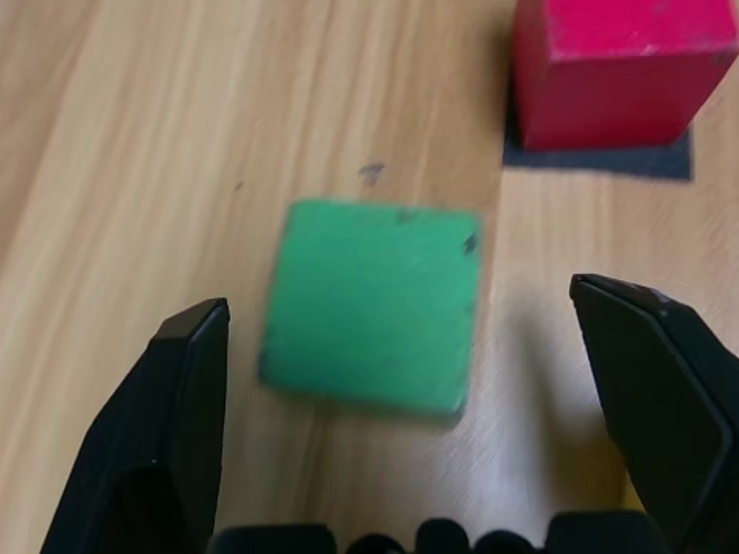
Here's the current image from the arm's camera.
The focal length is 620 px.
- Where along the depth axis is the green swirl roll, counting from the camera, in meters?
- no green swirl roll visible
